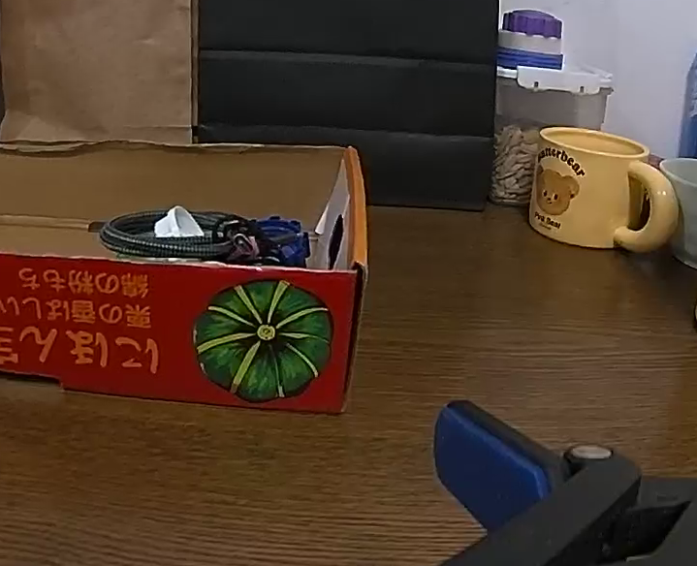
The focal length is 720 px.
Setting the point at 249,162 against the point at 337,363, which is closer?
the point at 337,363

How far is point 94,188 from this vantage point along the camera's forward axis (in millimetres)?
503

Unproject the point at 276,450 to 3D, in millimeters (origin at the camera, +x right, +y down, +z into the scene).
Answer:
(-28, 69, 292)

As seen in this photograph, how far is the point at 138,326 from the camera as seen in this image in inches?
11.70

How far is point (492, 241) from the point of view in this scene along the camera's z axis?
0.54 meters

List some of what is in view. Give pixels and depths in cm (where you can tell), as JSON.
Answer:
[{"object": "shallow red cardboard box", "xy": [53, 332], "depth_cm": 29.9}, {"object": "jar", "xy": [528, 115], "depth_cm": 60.2}, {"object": "coiled dark cable", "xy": [160, 232]}, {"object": "yellow bear mug", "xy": [589, 191], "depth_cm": 53.1}]

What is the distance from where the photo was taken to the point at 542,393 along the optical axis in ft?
1.14

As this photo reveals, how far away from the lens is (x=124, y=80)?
616 millimetres

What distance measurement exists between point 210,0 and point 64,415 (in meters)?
0.39

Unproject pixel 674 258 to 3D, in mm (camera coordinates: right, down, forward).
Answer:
(264, -16, 538)

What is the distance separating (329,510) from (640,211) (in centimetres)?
40.3

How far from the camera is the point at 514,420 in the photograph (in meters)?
0.33

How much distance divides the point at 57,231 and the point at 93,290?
24.2 centimetres

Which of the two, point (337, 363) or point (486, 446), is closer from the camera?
point (486, 446)

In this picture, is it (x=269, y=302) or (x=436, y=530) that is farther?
(x=269, y=302)

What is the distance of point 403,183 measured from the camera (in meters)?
0.61

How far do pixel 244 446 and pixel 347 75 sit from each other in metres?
0.38

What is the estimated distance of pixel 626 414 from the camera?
33.4cm
